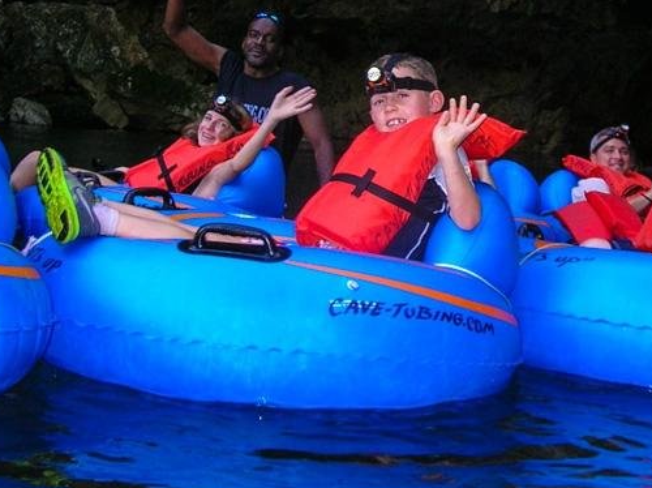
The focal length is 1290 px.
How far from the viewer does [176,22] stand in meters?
7.08

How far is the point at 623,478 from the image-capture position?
3.44 metres

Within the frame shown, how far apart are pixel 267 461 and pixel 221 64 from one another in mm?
4005

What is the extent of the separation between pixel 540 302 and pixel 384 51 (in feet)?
45.6

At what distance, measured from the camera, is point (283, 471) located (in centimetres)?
341

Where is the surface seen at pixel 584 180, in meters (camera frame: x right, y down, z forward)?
(1.40, -0.34, 6.86)

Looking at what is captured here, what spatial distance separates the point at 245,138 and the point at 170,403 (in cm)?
264

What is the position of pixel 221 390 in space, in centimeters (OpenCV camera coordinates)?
(-32, 46, 412)

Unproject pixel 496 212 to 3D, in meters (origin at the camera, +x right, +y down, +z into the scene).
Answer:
(0.63, -0.12, 4.74)

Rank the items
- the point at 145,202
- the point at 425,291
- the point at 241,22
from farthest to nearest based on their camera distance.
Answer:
1. the point at 241,22
2. the point at 145,202
3. the point at 425,291

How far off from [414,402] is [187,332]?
76 centimetres

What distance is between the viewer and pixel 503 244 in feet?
15.5

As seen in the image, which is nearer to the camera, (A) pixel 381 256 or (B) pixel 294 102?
(A) pixel 381 256

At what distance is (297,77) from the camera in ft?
21.6

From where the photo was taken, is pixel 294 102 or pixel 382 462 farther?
pixel 294 102

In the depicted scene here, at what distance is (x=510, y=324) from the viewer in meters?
4.42

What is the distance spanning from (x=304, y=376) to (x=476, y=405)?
62cm

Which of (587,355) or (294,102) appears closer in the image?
(587,355)

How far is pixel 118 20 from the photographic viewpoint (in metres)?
17.8

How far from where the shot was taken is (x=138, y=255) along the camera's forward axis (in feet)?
14.3

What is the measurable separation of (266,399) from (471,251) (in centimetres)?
100

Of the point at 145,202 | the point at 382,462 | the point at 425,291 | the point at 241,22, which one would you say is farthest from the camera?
the point at 241,22

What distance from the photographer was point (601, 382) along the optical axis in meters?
4.70
